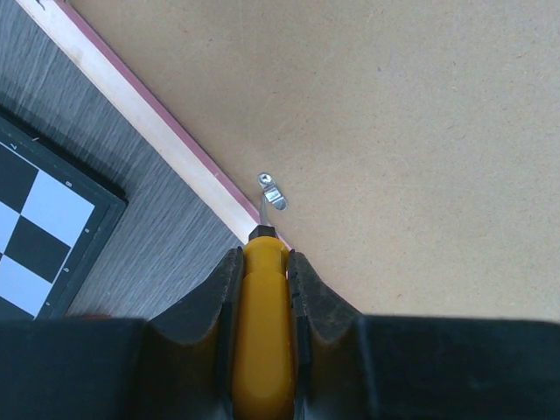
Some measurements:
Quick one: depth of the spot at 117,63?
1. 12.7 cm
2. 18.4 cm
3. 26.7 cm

2. 18.4 cm

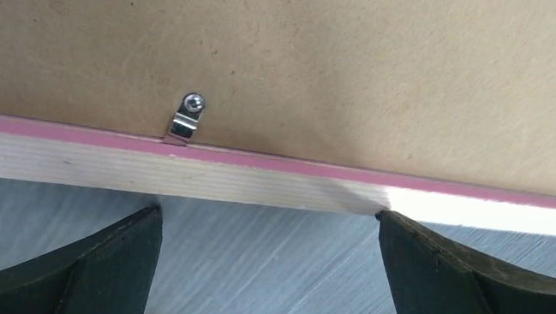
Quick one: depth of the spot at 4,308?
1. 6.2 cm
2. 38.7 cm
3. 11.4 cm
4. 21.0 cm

1. 6.2 cm

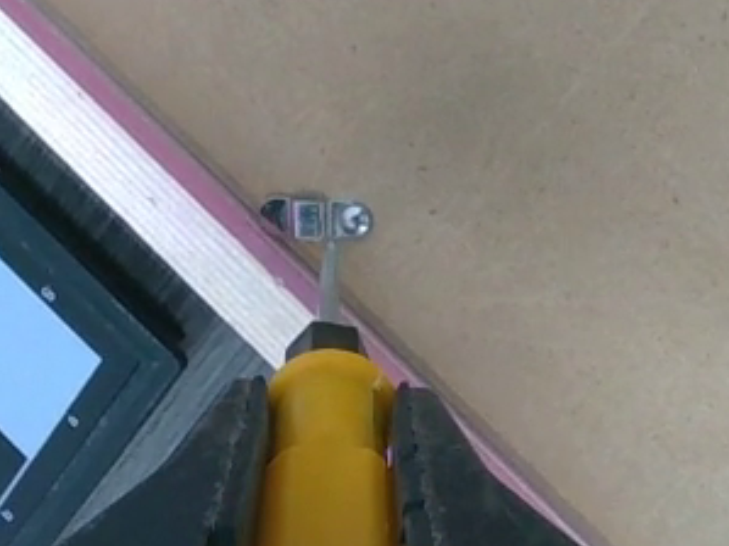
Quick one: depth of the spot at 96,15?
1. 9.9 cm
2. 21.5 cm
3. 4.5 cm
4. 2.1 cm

2. 21.5 cm

